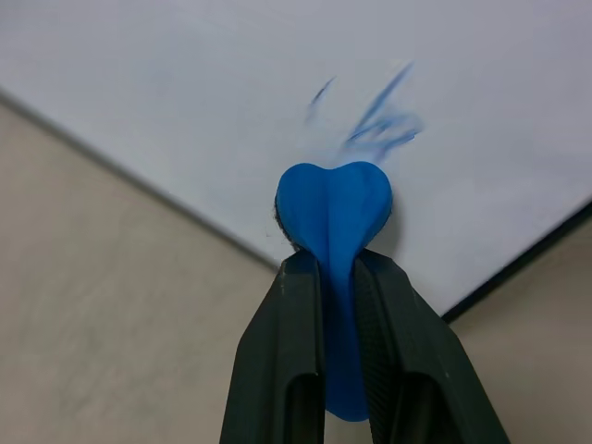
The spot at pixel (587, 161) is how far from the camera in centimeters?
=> Roughly 8.7 centimetres from the viewpoint.
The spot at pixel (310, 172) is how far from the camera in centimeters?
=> Close to 10.6 centimetres.
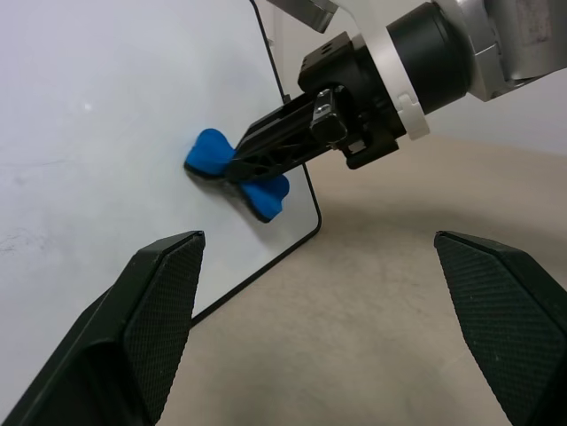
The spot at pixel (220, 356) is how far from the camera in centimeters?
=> Roughly 17.3 centimetres from the viewpoint.
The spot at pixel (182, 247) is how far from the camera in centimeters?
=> Close to 8.6 centimetres.
